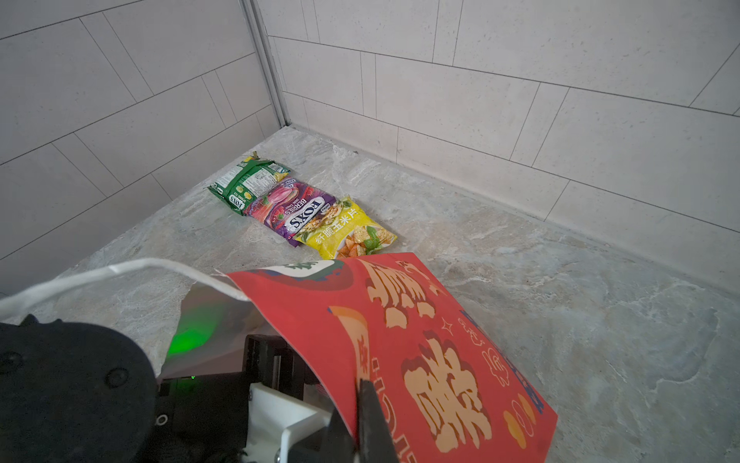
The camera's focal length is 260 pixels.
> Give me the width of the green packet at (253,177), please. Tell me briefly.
Just about 5.6 inches.
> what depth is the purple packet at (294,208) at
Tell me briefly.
It's 21.1 inches away.
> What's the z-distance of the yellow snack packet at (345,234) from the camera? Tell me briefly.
18.4 inches from the camera.
